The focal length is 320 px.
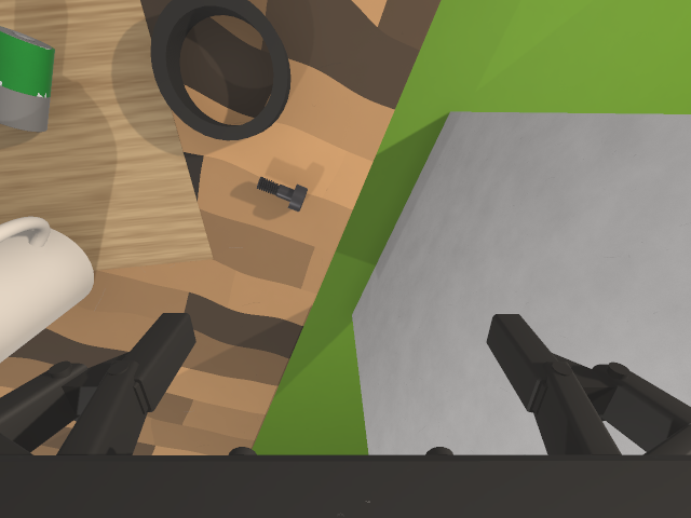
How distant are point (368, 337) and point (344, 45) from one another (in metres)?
0.716

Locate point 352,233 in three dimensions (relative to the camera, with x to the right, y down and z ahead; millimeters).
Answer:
(21, -75, 960)

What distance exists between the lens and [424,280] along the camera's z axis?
0.660 metres

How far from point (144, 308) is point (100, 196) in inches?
4.69

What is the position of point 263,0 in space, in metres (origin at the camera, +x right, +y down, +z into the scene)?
(-0.060, -0.191, 0.239)

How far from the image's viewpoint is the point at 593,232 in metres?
0.334

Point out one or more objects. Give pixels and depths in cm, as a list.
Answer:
- bolt (284, 192): 28.1 cm
- battery (25, 81): 22.8 cm

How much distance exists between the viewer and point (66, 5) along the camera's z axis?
23.4 centimetres

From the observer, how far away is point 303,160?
287 millimetres

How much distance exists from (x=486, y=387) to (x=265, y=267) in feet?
1.013

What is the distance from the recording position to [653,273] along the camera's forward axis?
0.883ft

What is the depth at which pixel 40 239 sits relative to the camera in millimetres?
275

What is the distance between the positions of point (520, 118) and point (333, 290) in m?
0.692

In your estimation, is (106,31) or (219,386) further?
(219,386)

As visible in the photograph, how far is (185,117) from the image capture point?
0.809ft

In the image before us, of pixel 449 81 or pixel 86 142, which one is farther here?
pixel 449 81

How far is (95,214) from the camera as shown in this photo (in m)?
0.298

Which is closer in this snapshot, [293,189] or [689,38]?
[293,189]
